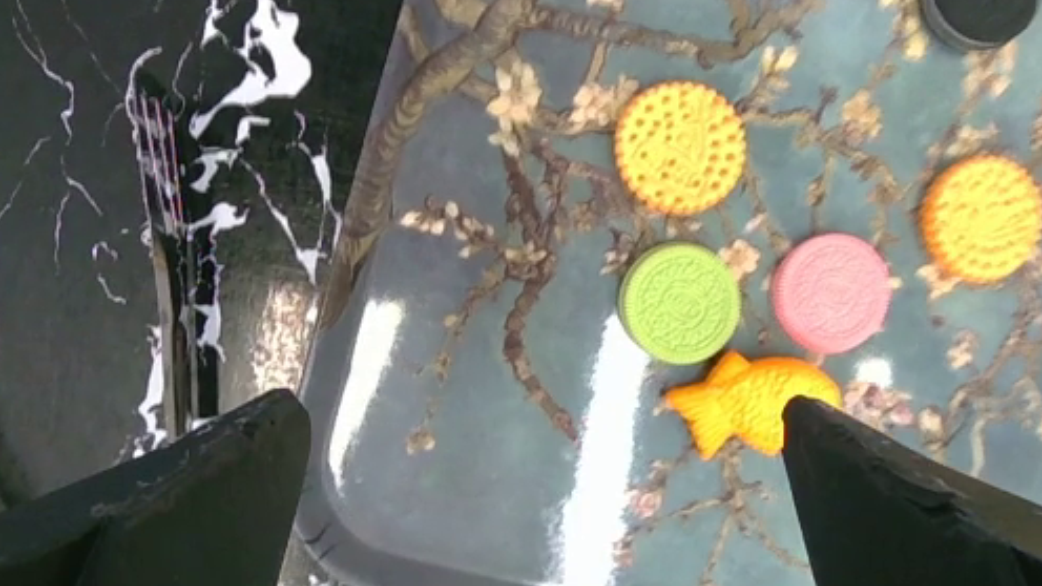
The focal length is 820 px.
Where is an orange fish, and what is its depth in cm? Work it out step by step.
Position in the image: (740, 402)
Opposite edges: (696, 440), (810, 364)
Size in the image = √((810 - 696)² + (440 - 364)²) = 137 px
Real size ≈ 5.0 cm
Depth = focal length × real size / size in the image = 820 × 5.0 / 137 = 29.9 cm
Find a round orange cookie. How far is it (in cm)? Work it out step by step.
Position in the image: (679, 131)
Opposite edges: (680, 82), (680, 213)
Size in the image = 213 - 82 = 131 px
Real size ≈ 4.7 cm
Depth = focal length × real size / size in the image = 820 × 4.7 / 131 = 29.4 cm
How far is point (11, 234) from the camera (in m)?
0.29
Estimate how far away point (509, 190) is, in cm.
30.1
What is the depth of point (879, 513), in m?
0.11
